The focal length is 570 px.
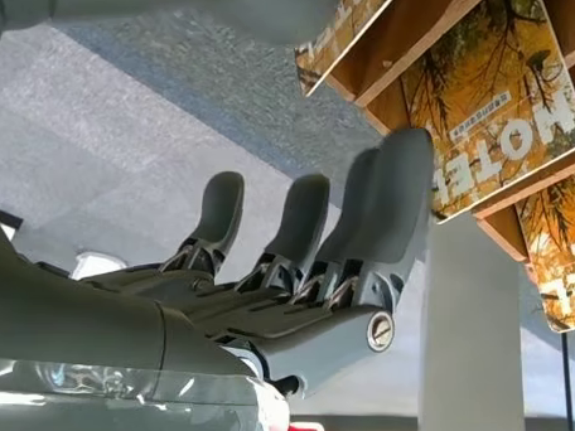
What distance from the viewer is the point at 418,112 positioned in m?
0.162

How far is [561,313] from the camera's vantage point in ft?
0.519

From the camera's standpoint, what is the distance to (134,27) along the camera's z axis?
110.5cm

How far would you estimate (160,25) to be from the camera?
109.3 centimetres

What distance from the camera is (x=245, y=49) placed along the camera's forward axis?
1137 millimetres
